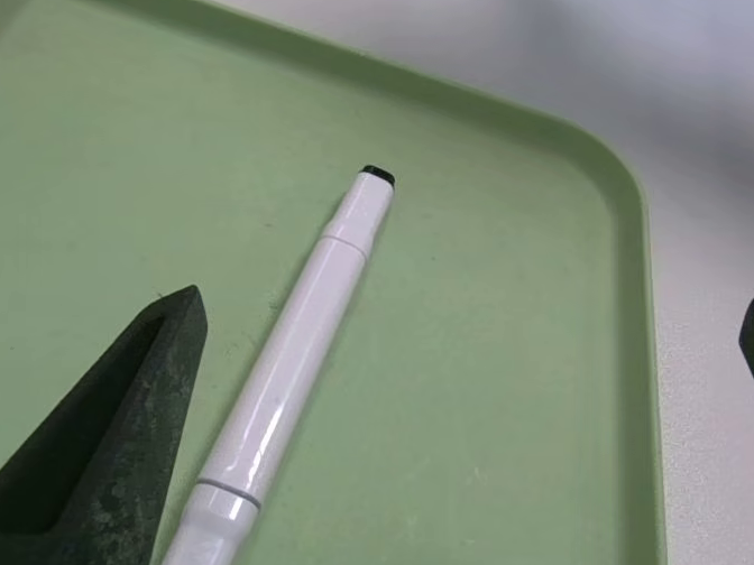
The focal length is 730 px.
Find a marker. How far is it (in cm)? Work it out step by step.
Location: (269, 405)
Endpoints: (236, 402), (295, 429)
Span in the image = sqrt((295 - 236)^2 + (429 - 402)^2) = 65 px
Real span ≈ 1.6 cm
Distance = focal length * real span / span in the image = 730 * 1.6 / 65 = 18.0 cm
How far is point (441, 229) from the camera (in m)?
0.241
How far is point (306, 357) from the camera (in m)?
0.187
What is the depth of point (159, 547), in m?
0.165
